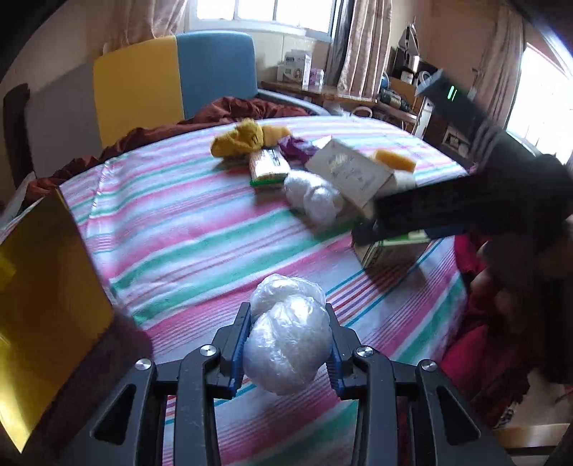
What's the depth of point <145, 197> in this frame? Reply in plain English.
I'd estimate 23.4cm.
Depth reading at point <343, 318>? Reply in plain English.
Somewhere near 15.6cm.
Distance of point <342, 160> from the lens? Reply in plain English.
Looks like 21.8cm.
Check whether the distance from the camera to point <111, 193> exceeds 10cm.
Yes.
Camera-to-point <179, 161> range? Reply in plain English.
Close to 30.3cm.
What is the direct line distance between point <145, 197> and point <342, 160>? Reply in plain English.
About 24.2cm apart.
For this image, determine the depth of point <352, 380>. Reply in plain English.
That's 6.7cm.
